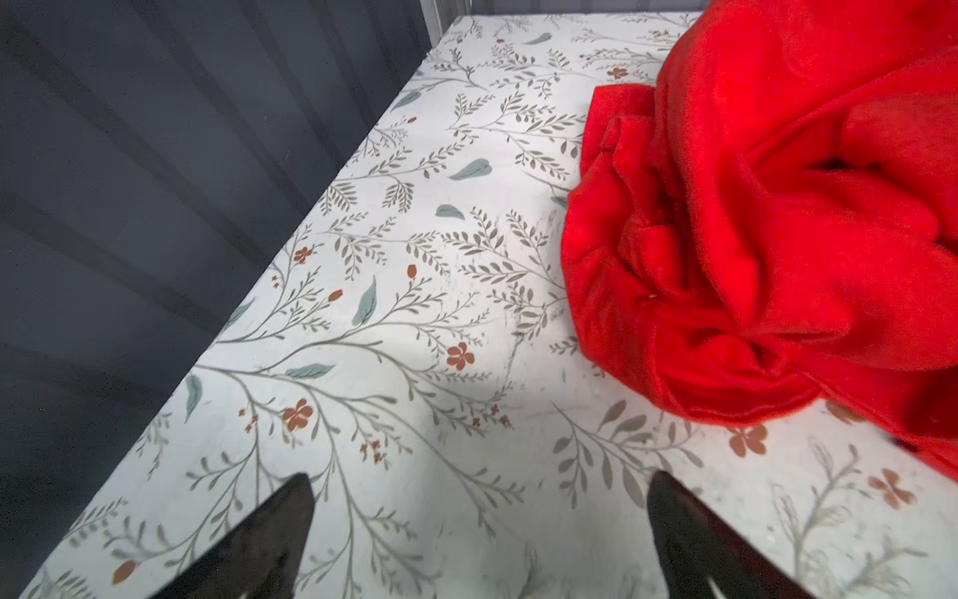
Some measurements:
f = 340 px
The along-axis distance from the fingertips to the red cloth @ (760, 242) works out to 3 cm.
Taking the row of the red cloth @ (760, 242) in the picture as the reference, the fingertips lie below it.
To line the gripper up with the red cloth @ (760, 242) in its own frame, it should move 8 cm to the right and 6 cm up.
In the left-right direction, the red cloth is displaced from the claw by 8 cm to the right.
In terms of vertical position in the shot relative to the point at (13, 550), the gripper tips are further up.
